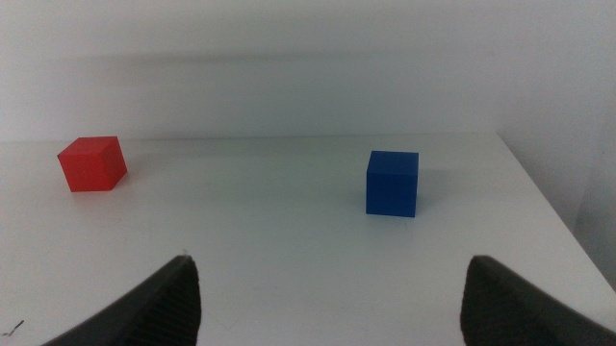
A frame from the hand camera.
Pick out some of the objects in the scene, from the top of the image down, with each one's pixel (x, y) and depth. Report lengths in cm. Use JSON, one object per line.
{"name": "red cube", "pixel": [88, 163], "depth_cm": 51.2}
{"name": "blue cube", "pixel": [392, 177], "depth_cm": 42.7}

